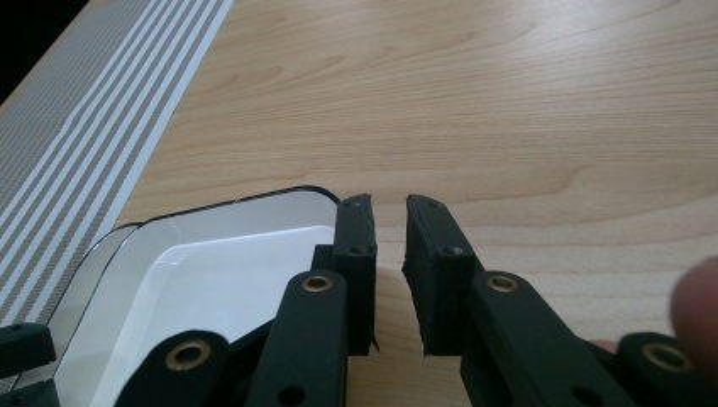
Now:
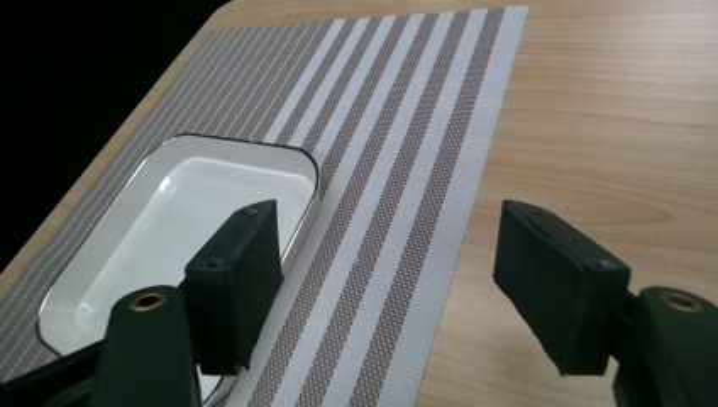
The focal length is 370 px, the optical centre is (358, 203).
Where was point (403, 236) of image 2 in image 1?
[177, 67]
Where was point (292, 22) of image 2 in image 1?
out of view
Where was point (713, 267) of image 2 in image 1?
[293, 30]
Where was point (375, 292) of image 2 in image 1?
[159, 93]
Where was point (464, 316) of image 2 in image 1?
[196, 85]
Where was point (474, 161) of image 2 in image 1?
[216, 26]
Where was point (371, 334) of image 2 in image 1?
[154, 109]
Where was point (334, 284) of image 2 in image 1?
[141, 98]
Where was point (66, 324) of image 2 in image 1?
out of view
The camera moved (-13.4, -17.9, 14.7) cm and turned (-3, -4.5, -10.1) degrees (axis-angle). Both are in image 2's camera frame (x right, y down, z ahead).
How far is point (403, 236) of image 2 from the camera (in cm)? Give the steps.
Match in image 1: (177, 67)
Lens distortion: small
With the camera's turn undone = (177, 67) rotated by (3, 4.5, 10.1) degrees = (236, 22)
Parallax in y = 22 - 236 = -214 px
Pixels from centre = 22 - 203 = -181 px
Depth = (focal length × move down - pixels from centre × move ahead) / parallax = (370 × (-17.9) - (-181) × 14.7) / (-214) = (-6623 - (-2660.7)) / (-214) = -3962.3 / (-214) = 18.5 cm
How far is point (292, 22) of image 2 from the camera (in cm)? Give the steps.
Match in image 1: out of view, so can't triangulate
Estimated depth ≈ 32.8 cm
